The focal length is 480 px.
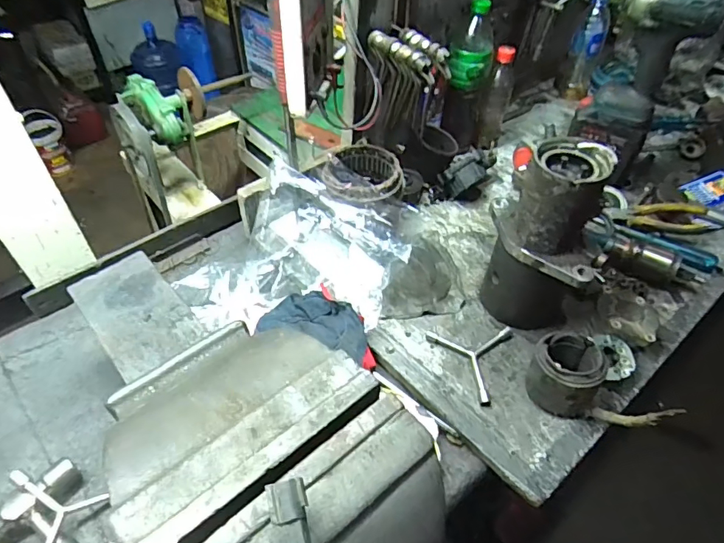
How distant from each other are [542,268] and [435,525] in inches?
14.45

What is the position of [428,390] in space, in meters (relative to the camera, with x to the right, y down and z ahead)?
(0.087, 0.158, 0.638)

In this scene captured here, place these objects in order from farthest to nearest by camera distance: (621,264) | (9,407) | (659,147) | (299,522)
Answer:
(659,147), (621,264), (9,407), (299,522)

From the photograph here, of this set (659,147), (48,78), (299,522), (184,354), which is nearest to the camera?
(299,522)

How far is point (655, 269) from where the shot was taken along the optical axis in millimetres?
731

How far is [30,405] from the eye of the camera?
62.8cm

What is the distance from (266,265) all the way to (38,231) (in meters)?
0.371

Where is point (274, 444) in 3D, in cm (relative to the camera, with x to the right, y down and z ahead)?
(-6.0, 11.9, 32.5)

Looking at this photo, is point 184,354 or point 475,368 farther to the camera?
point 475,368

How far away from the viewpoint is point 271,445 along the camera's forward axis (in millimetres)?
325

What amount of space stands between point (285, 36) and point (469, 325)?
0.447 m

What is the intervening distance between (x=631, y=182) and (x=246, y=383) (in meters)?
0.849

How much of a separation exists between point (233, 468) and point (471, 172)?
26.16 inches

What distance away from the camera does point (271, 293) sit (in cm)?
75.9

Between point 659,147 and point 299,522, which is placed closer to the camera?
point 299,522

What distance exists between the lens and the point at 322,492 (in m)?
0.307

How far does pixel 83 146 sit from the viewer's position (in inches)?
94.55

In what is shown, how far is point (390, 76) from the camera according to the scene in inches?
29.34

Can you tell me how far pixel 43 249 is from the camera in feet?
2.553

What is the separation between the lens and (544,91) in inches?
45.71

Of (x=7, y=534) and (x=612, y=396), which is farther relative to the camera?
(x=612, y=396)

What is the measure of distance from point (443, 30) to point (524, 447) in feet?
2.263

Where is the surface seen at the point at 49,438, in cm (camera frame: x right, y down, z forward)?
(-40.4, 21.6, 60.0)
